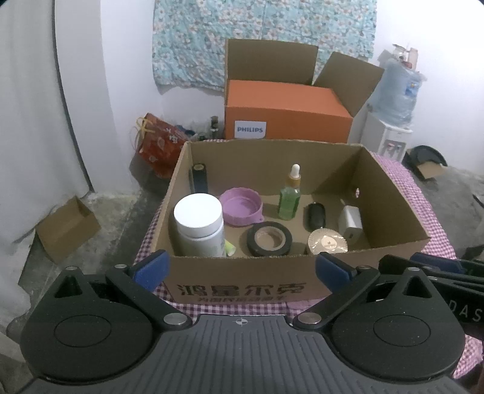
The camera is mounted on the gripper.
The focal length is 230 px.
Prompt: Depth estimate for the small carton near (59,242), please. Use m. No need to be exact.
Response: Roughly 0.75 metres.

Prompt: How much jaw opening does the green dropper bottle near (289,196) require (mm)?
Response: I'd say 31 millimetres.

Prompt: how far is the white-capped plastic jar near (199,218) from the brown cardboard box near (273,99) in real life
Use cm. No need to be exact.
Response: approx 60 centimetres

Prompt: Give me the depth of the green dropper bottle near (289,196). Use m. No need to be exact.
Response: I'd estimate 0.34 metres.

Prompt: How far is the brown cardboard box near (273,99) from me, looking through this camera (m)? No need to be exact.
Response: I'd say 0.69 metres.

